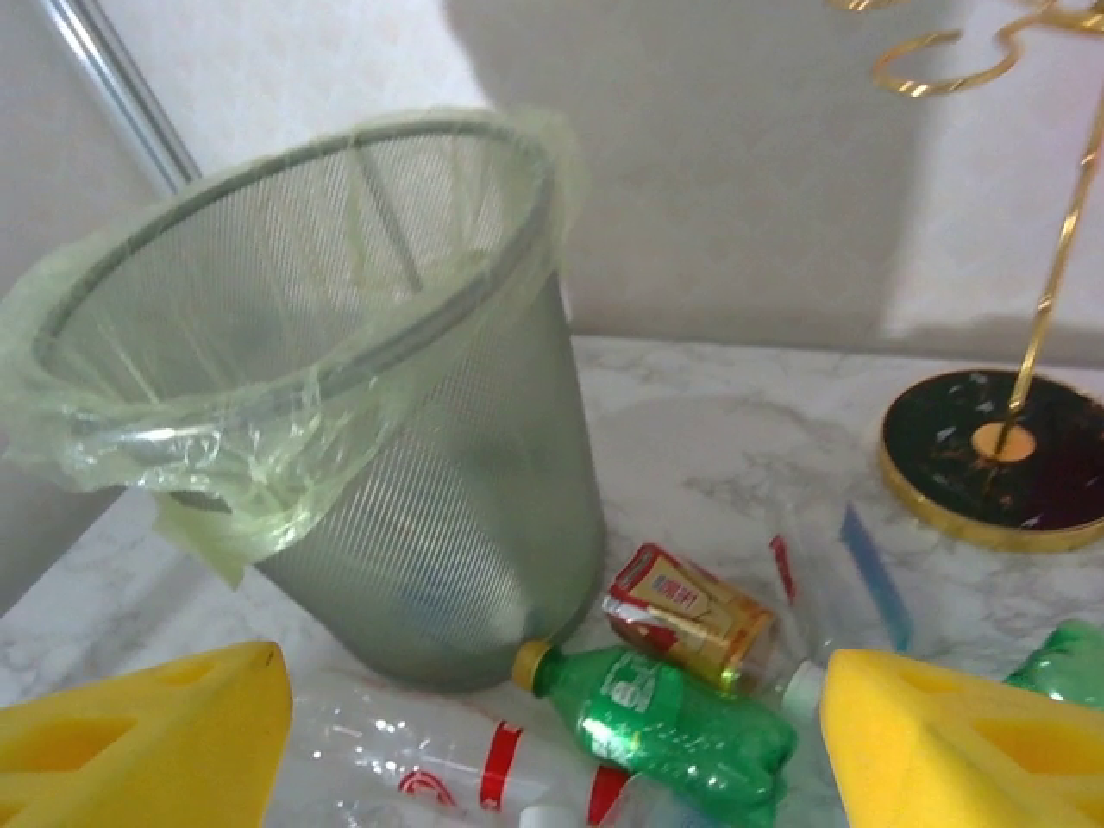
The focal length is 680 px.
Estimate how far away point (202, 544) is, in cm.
30.5
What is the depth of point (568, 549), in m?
0.418
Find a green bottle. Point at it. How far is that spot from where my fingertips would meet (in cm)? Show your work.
Where the fingertips would meet: at (555, 681), depth ≈ 9.3 cm
Green bottle: at (664, 711), depth ≈ 35.2 cm
Ahead = object depth - fingertip depth = 35.2 - 9.3 = 25.9 cm
Right of the fingertips ≈ 5.8 cm
Down from the fingertips ≈ 11.6 cm
Straight-line distance = √(ahead² + right² + down²) = √(25.9² + 5.8² + 11.6²) = 29.0 cm
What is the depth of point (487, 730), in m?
0.380
